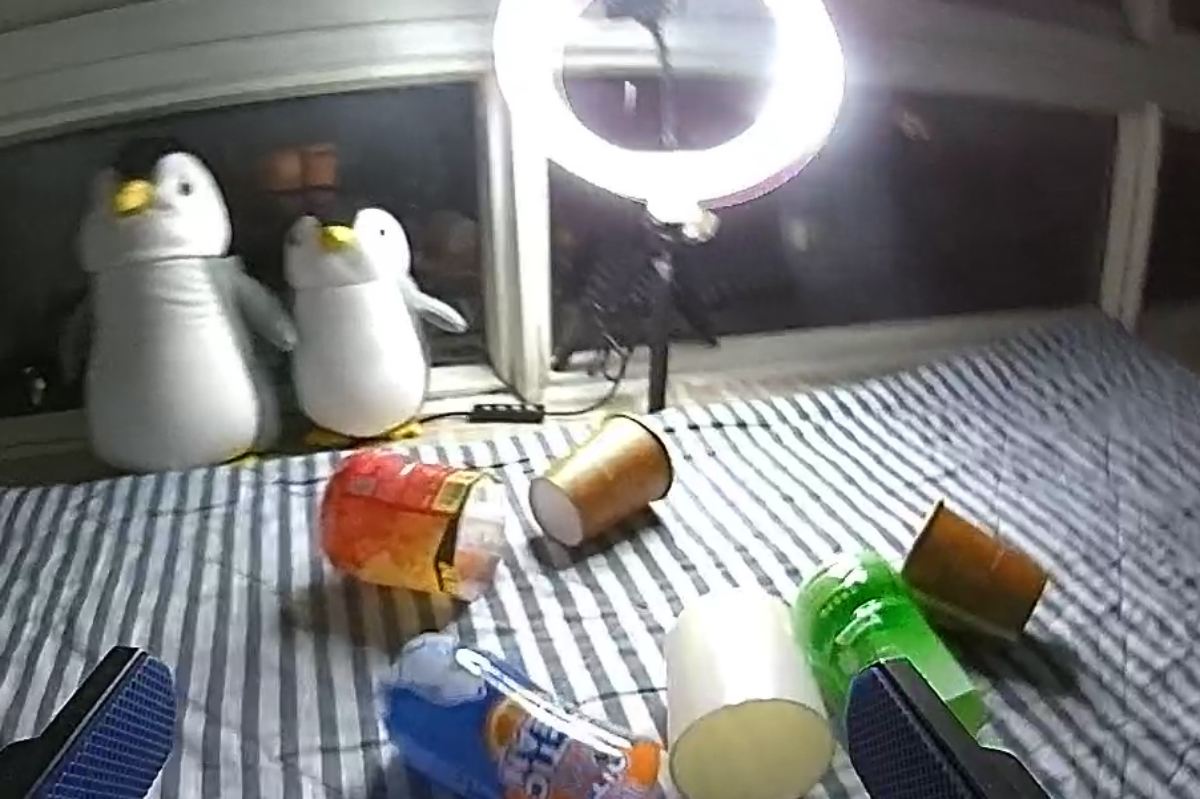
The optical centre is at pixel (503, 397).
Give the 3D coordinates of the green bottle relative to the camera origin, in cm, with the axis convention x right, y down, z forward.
17.9, 10.3, 38.9
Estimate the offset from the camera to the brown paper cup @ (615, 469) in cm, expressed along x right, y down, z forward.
6.9, 3.8, 55.1
